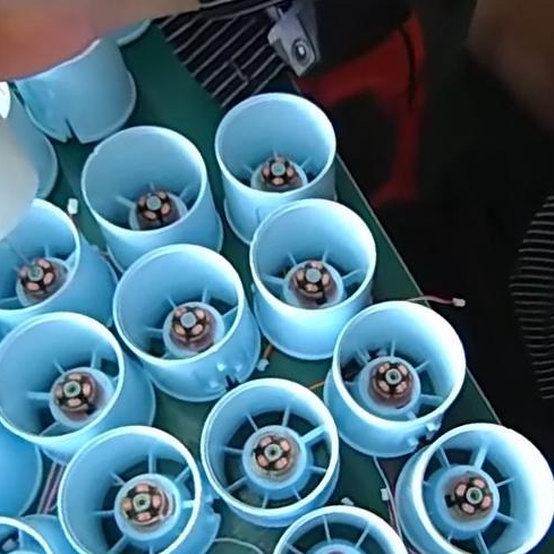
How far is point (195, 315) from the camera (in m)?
0.270
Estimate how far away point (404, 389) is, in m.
0.265
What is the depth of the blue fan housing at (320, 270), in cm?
29.8
